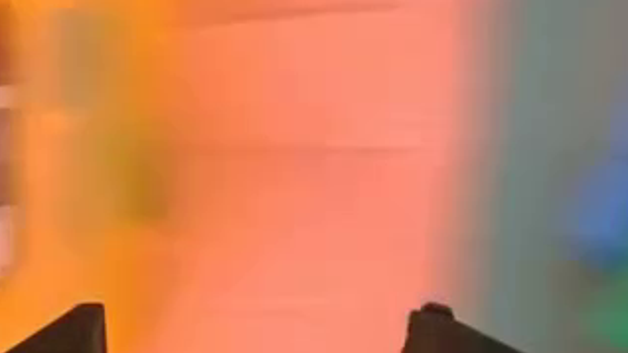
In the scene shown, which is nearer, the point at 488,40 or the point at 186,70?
the point at 488,40

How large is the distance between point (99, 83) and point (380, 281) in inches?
5.96

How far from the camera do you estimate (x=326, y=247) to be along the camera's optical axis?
8.67 inches

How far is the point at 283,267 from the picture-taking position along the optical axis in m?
0.227

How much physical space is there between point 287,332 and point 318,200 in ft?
0.158

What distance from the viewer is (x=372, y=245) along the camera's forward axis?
21.3cm

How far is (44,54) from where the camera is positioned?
291mm

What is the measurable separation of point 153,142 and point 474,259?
5.27 inches

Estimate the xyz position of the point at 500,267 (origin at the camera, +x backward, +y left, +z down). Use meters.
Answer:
(-0.195, -0.053, 0.027)

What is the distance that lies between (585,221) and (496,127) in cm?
3.6

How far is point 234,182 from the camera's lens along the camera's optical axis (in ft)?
0.785

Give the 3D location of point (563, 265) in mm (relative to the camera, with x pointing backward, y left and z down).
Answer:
(-188, -67, 25)

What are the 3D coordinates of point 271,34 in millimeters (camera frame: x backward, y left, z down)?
(-237, 17, -51)

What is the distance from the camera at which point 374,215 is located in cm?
21.4

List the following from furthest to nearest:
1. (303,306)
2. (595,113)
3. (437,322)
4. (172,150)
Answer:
1. (172,150)
2. (303,306)
3. (595,113)
4. (437,322)

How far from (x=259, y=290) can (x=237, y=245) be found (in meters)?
0.019

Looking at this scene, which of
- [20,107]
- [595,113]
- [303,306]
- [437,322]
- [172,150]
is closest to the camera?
[437,322]

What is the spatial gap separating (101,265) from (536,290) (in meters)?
0.171

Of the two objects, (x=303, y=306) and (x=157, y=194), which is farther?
(x=157, y=194)

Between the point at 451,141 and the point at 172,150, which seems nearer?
the point at 451,141

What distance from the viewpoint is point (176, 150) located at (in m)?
0.252

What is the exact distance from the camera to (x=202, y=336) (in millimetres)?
240

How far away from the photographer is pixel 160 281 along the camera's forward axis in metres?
0.250
